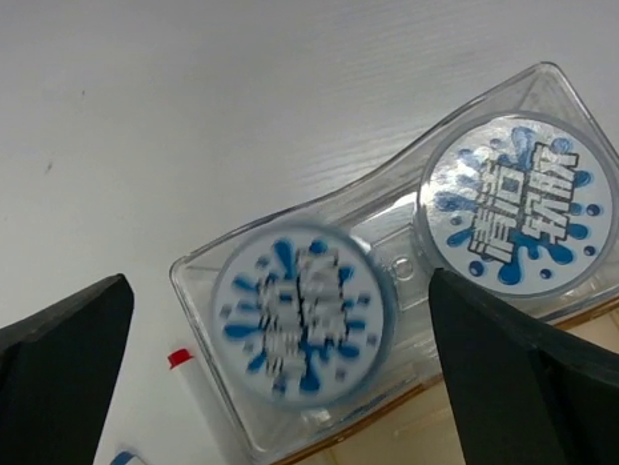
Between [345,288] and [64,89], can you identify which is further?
[64,89]

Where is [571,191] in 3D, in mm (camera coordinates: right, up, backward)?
(84, 13, -169)

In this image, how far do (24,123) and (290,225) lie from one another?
0.649 ft

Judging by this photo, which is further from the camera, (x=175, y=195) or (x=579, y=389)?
(x=175, y=195)

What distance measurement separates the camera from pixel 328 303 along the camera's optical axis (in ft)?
0.592

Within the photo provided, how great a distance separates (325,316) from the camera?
180 millimetres

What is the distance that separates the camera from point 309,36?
0.270m

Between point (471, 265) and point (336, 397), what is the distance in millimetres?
63

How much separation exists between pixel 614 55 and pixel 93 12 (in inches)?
10.79

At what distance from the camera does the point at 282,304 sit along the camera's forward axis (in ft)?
0.601

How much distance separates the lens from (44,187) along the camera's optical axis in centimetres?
28.6

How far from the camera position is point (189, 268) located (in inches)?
7.95

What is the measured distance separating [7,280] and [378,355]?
217 millimetres

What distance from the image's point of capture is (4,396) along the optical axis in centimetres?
8.6

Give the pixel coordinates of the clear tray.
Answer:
[401, 241]

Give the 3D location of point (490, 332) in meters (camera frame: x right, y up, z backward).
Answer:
(0.036, -0.020, -0.106)

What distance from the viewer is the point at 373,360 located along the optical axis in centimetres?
17.6
